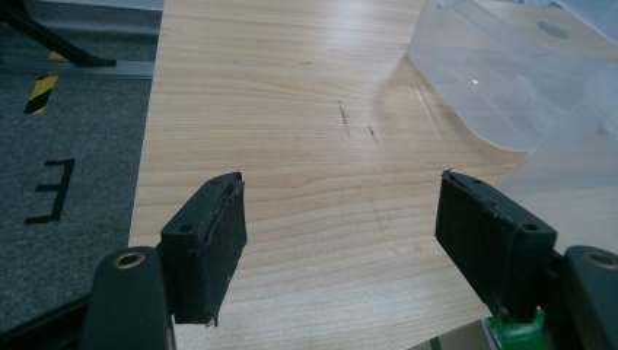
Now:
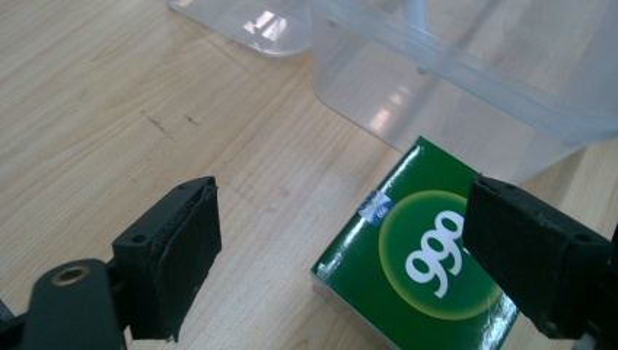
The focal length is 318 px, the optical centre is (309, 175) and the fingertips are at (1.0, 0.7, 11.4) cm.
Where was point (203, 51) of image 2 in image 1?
[413, 98]
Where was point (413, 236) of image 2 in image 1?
out of view
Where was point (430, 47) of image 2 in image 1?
out of view
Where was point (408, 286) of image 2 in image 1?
out of view
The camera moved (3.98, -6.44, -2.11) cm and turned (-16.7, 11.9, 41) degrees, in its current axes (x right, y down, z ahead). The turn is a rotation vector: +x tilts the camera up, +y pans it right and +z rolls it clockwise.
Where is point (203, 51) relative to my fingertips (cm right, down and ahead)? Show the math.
In image 1: (413, 98)
Lens distortion: small
Corrected for the turn = (413, 98) rotated by (16.7, -11.9, -41) degrees = (240, -34)
Parallax in y = -34 - 51 = -85 px
Pixels from centre = -34 - 175 = -209 px
Depth = (focal length * move down - pixels from centre * move ahead) / parallax = (318 * (-6.44) - (-209) * (-2.11)) / (-85) = (-2047.92 - 440.99) / (-85) = -2488.91 / (-85) = 29.3 cm
Right of the camera = (x - centre x) * depth / focal length = (203 - 309) * 29.3 / 318 = -9.8 cm
Down from the camera = (y - centre y) * depth / focal length = (51 - 175) * 29.3 / 318 = -11.4 cm
From the fingertips = (right, down, depth) - fingertips = (-9.8, -11.4, 29.3) - (1.0, 0.7, 11.4) = (-10.8, -12.1, 17.9) cm
Between the fingers? no
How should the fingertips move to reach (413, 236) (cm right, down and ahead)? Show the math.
In image 1: out of view, so can't triangulate
Estimated depth ~ 13.8 cm
Right of the camera = (x - centre x) * depth / focal length = (413 - 309) * 13.8 / 318 = 4.5 cm
Down from the camera = (y - centre y) * depth / focal length = (236 - 175) * 13.8 / 318 = 2.6 cm
From the fingertips = (right, down, depth) - fingertips = (4.5, 2.6, 13.8) - (1.0, 0.7, 11.4) = (3.5, 1.9, 2.4) cm
Between the fingers? no
